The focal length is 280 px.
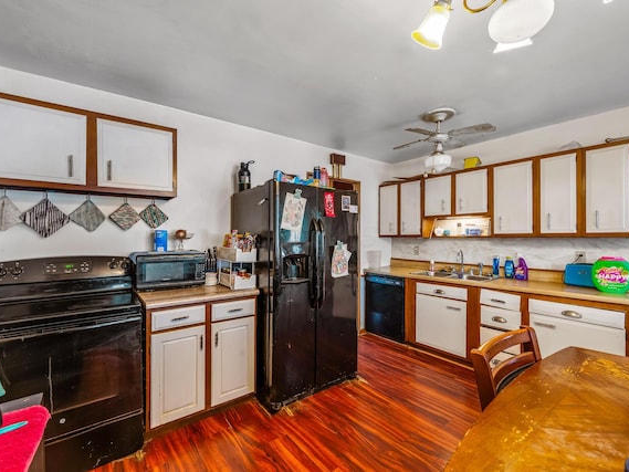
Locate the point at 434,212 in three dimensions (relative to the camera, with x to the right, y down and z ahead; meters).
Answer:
(1.50, -0.29, 3.61)

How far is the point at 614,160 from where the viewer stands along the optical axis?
8.01 ft

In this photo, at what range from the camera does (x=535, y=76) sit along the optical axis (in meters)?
2.06

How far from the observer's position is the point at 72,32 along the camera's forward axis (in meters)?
1.56

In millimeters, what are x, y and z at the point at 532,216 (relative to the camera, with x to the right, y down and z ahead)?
(2149, -197, 2880)

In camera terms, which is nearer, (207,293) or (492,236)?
(207,293)

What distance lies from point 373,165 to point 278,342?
2987mm

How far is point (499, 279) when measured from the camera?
3.15 metres

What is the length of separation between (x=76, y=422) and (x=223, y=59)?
2332 mm

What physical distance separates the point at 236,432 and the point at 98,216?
6.29ft

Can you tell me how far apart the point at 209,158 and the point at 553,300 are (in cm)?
331

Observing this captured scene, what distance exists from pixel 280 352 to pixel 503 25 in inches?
87.9

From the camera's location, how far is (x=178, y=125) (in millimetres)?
2544

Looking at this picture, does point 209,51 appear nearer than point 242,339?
Yes

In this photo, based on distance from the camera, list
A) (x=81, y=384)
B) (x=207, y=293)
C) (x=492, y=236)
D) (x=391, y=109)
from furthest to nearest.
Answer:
1. (x=492, y=236)
2. (x=391, y=109)
3. (x=207, y=293)
4. (x=81, y=384)

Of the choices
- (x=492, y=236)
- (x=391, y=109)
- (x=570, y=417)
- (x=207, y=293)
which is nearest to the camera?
(x=570, y=417)

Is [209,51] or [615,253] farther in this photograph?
[615,253]

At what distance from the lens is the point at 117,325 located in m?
1.66

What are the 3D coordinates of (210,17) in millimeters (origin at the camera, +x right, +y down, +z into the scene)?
(-548, -1148, 1466)

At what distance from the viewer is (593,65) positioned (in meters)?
1.95

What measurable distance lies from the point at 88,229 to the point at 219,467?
1899 mm

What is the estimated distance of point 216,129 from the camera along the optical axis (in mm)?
2755

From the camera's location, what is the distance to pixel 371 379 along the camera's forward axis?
2.73m
